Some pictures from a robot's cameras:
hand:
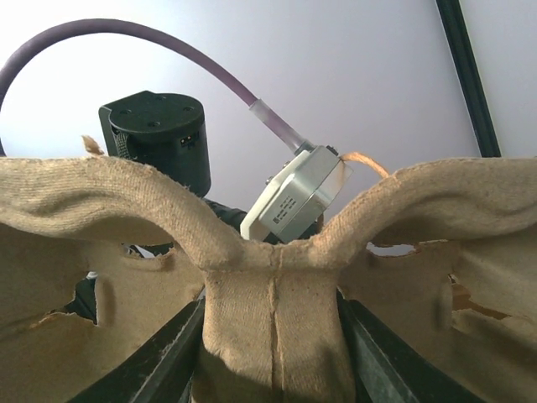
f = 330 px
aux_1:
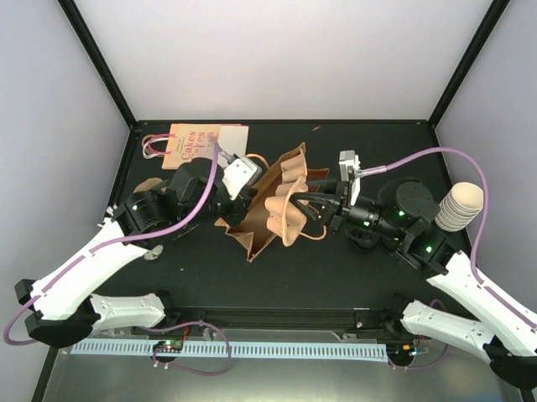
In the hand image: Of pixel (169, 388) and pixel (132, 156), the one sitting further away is pixel (132, 156).
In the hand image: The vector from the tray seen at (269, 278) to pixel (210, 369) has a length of 0.024 metres.
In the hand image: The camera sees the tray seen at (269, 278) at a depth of 0.073 metres.
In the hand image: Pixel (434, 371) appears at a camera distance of 0.057 metres.
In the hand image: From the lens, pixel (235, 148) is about 0.779 metres away.
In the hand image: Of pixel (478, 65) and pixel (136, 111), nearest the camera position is pixel (136, 111).
